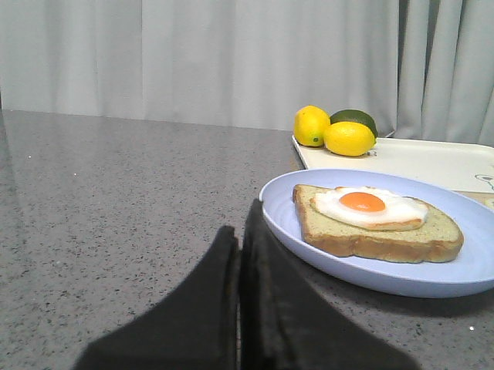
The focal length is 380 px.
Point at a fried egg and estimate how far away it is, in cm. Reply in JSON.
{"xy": [371, 208], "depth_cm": 33.8}
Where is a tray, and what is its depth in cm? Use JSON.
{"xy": [453, 166], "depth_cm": 61.1}
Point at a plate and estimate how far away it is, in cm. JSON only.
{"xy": [443, 281], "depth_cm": 24.5}
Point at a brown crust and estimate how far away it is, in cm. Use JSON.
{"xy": [374, 247], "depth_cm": 31.0}
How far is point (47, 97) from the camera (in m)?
0.77
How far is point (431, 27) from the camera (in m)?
0.74
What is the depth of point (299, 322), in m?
0.07
